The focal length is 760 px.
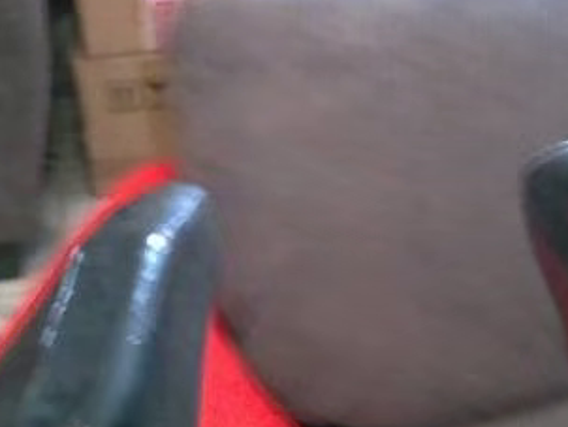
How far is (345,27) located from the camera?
354mm

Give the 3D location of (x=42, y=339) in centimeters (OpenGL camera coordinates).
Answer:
(-2.0, -1.0, -6.2)

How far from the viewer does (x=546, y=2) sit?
373 millimetres

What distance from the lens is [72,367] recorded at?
0.195 feet

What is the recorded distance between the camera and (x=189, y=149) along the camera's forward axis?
35.8 cm

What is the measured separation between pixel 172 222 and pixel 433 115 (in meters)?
0.265

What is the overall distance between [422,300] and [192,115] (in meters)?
0.140

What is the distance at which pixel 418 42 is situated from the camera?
34.8 cm

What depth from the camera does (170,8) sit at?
1.013 metres

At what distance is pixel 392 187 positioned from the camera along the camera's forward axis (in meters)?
0.317

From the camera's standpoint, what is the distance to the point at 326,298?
311 mm

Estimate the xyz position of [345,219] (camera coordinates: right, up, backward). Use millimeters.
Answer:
(25, -3, -313)

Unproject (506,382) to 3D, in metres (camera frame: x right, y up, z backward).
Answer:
(0.096, -0.073, -0.324)

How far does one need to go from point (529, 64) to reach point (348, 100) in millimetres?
88

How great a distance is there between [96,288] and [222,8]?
338 millimetres

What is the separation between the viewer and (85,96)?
1.045m

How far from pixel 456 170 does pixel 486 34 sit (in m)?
0.076

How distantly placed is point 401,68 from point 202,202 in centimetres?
26.3
